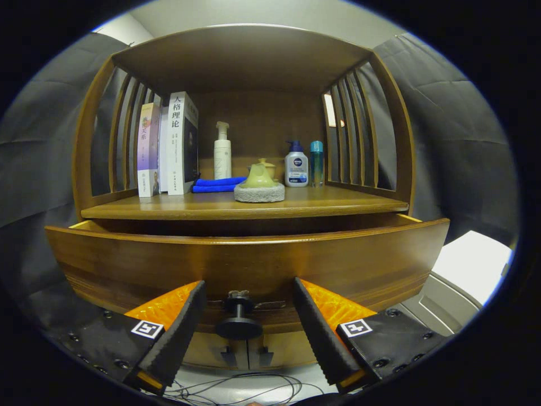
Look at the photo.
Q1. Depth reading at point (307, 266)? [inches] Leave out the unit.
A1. 5.6

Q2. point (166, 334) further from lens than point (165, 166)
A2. No.

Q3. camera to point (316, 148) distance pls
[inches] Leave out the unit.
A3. 18.5

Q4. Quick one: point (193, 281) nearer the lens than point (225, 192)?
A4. Yes.

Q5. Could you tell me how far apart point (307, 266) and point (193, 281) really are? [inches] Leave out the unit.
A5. 3.8

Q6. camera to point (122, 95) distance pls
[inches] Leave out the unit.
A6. 9.2

